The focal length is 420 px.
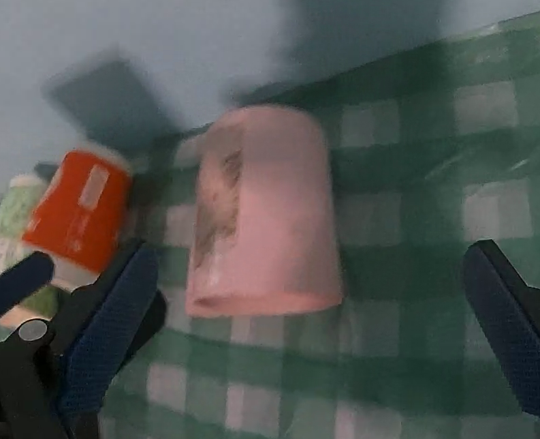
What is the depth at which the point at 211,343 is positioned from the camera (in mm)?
263

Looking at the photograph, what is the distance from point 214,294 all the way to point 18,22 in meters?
0.197

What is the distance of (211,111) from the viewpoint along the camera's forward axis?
0.998ft

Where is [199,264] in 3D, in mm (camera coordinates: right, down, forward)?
(-32, 21, 193)

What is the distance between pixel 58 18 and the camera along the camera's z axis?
20.4cm

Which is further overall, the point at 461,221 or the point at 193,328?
the point at 193,328

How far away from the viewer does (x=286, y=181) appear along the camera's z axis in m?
0.192

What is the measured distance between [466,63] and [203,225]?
0.567 ft

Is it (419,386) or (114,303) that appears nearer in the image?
(114,303)

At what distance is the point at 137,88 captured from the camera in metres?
0.273

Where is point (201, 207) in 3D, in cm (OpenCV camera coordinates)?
(-3.3, -0.5, 20.4)

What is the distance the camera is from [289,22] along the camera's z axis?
213 millimetres

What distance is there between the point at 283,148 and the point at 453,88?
0.109 m

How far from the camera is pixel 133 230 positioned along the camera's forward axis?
33.2 centimetres

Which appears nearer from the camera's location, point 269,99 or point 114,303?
point 114,303

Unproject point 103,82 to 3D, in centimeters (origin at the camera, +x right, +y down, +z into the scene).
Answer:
(-11.9, -9.0, 26.6)

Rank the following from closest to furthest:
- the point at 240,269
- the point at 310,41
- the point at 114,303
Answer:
the point at 114,303 → the point at 240,269 → the point at 310,41

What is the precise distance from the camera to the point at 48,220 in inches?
10.86

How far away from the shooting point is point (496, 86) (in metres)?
0.202

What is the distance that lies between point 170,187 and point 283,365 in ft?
0.529

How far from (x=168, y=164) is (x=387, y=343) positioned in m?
0.215

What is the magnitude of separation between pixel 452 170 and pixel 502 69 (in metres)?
0.067

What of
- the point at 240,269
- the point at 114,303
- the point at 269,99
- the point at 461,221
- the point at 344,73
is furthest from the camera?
the point at 269,99
